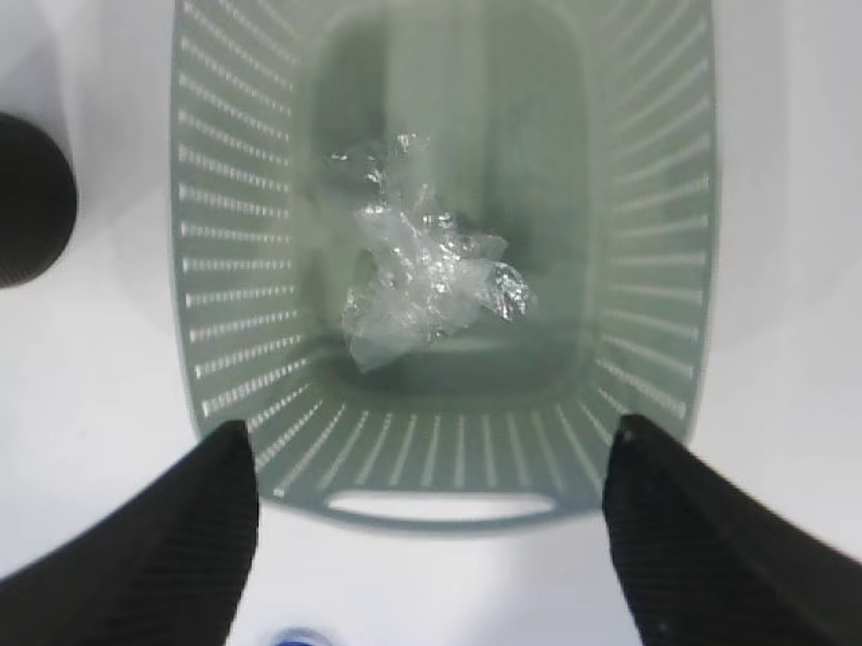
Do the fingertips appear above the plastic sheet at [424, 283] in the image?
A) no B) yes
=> A
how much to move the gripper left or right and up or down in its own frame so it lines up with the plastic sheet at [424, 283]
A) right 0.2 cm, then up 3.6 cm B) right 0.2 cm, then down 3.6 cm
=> B
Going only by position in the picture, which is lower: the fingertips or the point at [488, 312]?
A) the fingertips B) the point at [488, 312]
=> A
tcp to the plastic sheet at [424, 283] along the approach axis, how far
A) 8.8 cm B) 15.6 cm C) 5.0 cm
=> B
